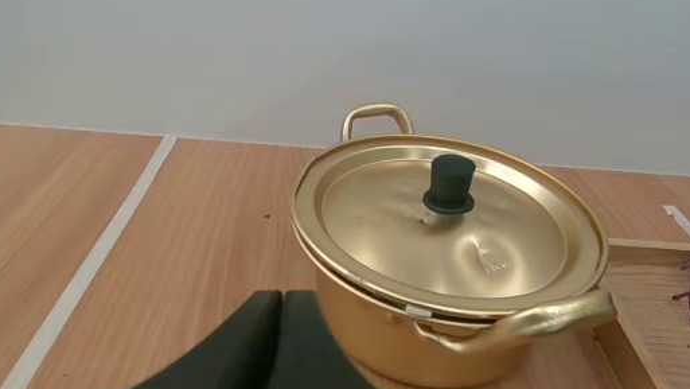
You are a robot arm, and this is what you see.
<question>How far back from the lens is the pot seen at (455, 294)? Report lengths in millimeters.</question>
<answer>About 233 millimetres</answer>
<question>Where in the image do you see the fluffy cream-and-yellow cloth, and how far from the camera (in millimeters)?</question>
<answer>This photo doesn't show any fluffy cream-and-yellow cloth.</answer>
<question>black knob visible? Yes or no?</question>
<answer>Yes</answer>
